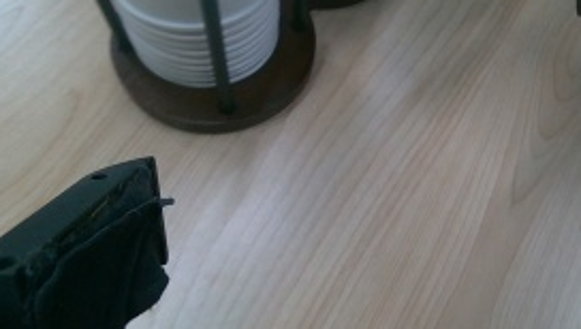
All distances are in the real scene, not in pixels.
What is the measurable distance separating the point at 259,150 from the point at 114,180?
159 millimetres

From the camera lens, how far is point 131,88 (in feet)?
0.80

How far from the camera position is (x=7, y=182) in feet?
0.76

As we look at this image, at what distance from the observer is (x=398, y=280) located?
8.39 inches

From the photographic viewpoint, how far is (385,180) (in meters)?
0.23

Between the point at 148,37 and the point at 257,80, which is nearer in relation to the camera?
the point at 148,37

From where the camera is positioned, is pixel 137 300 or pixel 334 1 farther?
pixel 334 1

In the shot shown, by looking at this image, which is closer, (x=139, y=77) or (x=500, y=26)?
(x=139, y=77)

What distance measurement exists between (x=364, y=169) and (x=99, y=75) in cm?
14.8

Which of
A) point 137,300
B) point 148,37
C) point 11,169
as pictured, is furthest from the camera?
point 11,169

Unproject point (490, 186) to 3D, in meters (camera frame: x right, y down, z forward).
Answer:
(0.105, 0.012, 0.233)

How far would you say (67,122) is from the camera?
0.25 m

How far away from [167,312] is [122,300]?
0.14 m

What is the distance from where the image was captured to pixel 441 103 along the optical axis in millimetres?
254

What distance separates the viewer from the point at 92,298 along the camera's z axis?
0.241ft

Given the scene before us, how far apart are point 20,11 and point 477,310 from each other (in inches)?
11.37

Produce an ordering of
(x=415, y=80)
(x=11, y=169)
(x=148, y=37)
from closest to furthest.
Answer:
(x=148, y=37)
(x=11, y=169)
(x=415, y=80)

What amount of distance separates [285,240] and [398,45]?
134 millimetres

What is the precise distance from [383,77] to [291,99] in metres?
0.06

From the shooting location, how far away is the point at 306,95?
0.26 m

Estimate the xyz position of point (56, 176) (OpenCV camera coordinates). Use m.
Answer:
(-0.110, 0.006, 0.234)

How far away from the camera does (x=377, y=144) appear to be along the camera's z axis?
243 millimetres

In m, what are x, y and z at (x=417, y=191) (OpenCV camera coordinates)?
(0.066, 0.014, 0.232)
